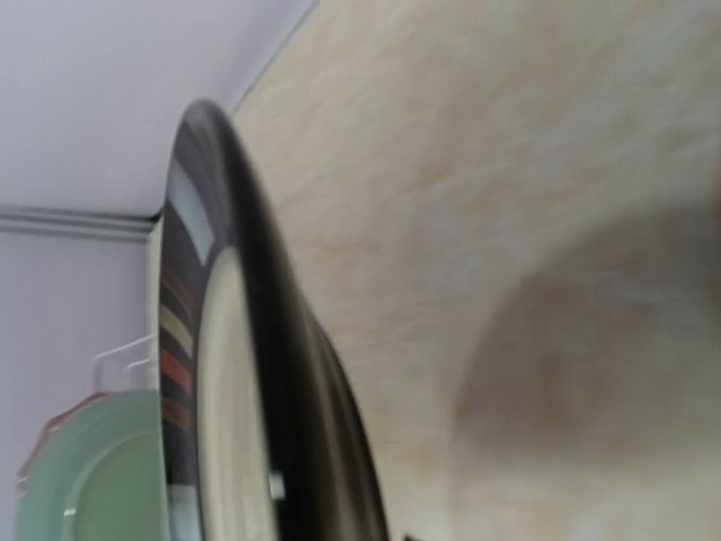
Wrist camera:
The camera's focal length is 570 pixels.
1. please estimate depth for pixel (604, 381)
Close to 21.8 centimetres.
2. Which is closer to the camera if you compare pixel (475, 187) and pixel (86, 390)?
Pixel (475, 187) is nearer the lens.
3. What distance separates pixel (563, 464) from the camera?
23.1 centimetres or so.
4. Is the gap between the camera and pixel (496, 220) smaller than 12 centimetres? (Y/N)
N
